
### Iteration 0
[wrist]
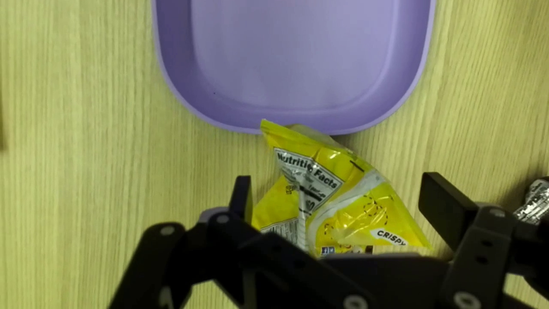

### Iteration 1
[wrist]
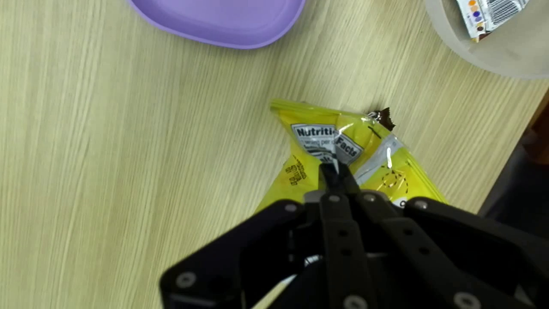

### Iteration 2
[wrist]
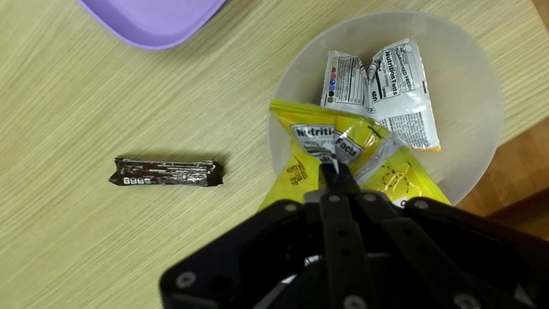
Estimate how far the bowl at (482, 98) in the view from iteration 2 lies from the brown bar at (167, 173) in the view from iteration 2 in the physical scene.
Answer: 0.329 m
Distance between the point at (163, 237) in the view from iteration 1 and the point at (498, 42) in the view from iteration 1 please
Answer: 0.458 m
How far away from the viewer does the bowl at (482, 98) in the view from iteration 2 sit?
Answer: 0.269 m
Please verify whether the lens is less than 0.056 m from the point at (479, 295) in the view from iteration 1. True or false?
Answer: false
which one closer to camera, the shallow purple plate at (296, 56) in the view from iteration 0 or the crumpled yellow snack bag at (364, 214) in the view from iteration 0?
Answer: the crumpled yellow snack bag
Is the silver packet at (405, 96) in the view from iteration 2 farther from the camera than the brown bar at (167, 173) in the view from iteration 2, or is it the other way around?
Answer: the brown bar
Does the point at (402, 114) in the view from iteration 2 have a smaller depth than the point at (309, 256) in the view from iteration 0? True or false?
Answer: false
